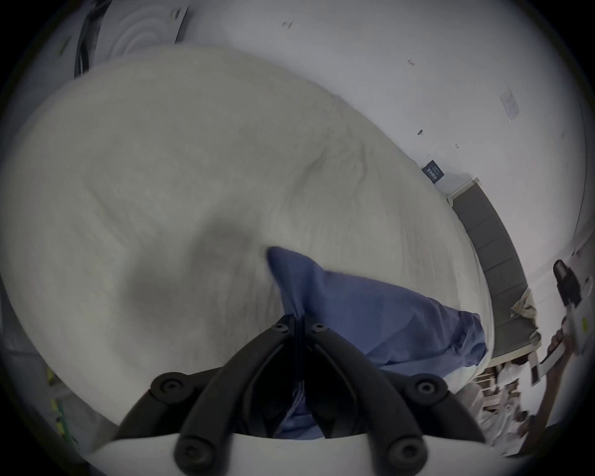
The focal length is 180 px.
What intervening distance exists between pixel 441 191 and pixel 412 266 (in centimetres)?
124.3

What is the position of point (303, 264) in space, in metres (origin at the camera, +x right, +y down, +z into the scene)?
(0.005, 0.022, 0.145)

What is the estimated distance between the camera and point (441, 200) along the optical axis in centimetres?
80.0

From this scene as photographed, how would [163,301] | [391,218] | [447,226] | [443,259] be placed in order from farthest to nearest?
[447,226], [443,259], [391,218], [163,301]

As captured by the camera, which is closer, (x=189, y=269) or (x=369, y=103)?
(x=189, y=269)

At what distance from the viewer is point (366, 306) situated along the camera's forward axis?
0.162m

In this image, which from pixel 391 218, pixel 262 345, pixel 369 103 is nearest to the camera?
pixel 262 345

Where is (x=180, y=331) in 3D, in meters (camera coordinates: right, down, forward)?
(-0.080, 0.064, 0.093)

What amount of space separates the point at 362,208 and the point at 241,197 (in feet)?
0.595

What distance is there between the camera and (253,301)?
12.8 cm

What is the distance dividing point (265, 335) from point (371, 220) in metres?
0.235

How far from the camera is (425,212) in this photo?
0.451 meters

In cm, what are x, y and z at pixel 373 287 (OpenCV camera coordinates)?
(8.2, 5.3, 17.6)

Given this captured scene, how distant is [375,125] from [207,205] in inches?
42.13

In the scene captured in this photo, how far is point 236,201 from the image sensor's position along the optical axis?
0.515 feet

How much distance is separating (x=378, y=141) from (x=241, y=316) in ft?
2.338

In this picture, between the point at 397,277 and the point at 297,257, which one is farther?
the point at 397,277

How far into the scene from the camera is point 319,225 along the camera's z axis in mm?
197

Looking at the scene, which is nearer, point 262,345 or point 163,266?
point 262,345

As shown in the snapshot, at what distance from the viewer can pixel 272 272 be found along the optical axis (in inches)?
5.69

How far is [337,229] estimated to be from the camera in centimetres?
20.8

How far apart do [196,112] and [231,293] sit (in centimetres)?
24.7

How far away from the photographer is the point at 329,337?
3.05 inches
